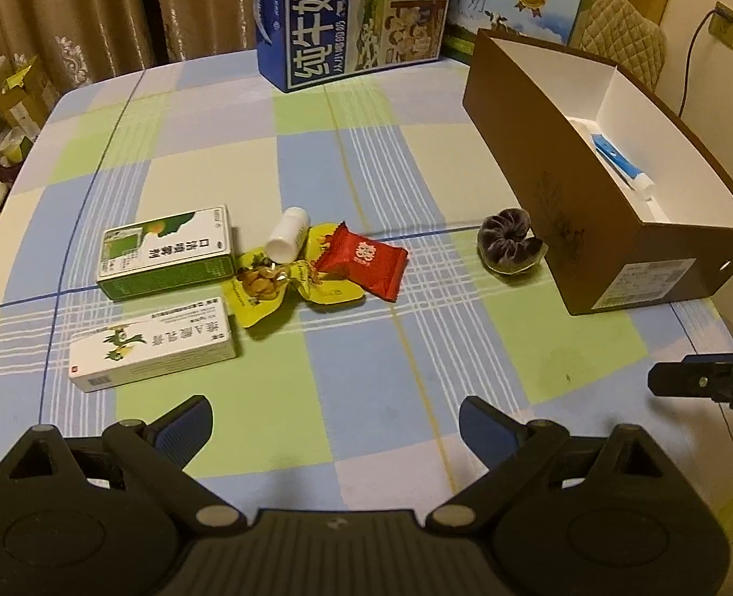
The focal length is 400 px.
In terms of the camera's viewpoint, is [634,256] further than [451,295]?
No

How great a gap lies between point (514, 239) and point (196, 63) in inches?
21.97

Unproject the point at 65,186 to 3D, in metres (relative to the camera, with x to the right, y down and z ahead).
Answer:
(-0.349, -0.133, 0.364)

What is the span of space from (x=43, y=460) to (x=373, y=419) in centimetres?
21.6

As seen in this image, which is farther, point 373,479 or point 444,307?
point 444,307

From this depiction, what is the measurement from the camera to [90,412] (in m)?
0.238

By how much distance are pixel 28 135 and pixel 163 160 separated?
786 mm

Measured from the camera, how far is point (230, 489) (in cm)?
22.5

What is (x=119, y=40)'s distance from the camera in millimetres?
1054

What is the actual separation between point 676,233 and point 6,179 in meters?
1.372

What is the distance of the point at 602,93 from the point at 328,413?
1.976 feet

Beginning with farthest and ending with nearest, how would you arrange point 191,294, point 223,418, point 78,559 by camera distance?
point 191,294 → point 223,418 → point 78,559

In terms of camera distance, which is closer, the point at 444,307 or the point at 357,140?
the point at 444,307

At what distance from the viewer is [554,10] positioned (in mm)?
432

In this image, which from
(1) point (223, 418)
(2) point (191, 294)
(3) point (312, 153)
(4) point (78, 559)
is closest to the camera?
(4) point (78, 559)

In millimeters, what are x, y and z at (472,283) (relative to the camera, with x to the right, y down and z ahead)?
(90, -13, 336)

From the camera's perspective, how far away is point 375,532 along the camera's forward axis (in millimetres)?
57

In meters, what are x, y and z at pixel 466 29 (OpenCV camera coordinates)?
(0.172, -0.438, 0.544)

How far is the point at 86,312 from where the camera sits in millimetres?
284

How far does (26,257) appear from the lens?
30.6 centimetres

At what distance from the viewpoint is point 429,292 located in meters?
0.326

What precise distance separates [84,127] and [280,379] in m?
0.476

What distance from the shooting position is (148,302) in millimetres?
298
